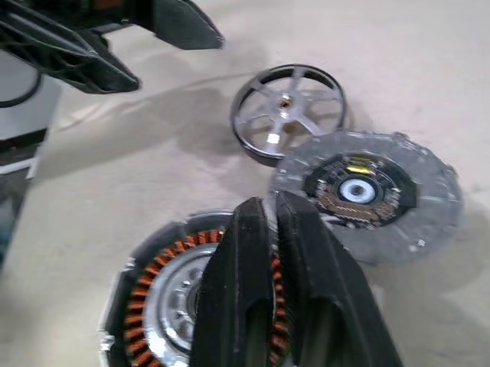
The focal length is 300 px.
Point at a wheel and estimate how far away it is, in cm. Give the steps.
Pixel: (278, 111)
Edges: (237, 137), (336, 80)
Span in the image = √((336 − 237)² + (137 − 80)²) = 114 px
Physical span ≈ 8.3 cm
Depth = focal length × physical span / span in the image = 300 × 8.3 / 114 = 21.8 cm
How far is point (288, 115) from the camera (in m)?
0.205
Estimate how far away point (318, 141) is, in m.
0.177
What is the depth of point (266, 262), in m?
0.066
